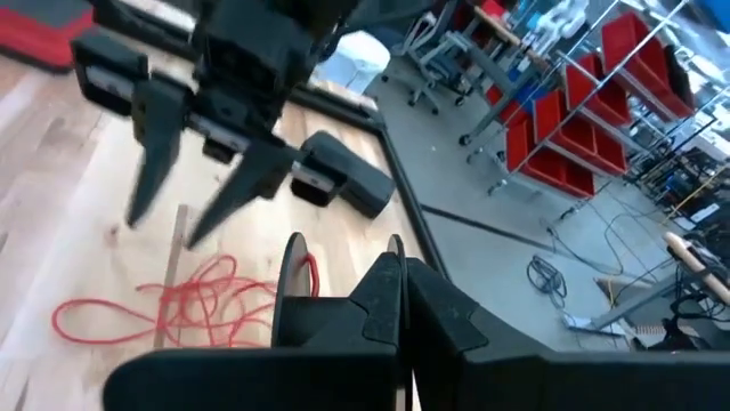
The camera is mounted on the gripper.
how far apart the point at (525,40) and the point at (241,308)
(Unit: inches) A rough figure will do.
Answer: approximately 140 inches
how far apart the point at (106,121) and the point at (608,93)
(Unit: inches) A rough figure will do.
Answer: approximately 128 inches
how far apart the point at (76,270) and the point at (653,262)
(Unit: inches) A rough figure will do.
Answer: approximately 204 inches
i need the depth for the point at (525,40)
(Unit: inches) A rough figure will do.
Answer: approximately 126 inches
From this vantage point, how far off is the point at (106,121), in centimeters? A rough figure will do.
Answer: approximately 43 centimeters
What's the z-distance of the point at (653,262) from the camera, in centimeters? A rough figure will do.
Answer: approximately 411 centimeters
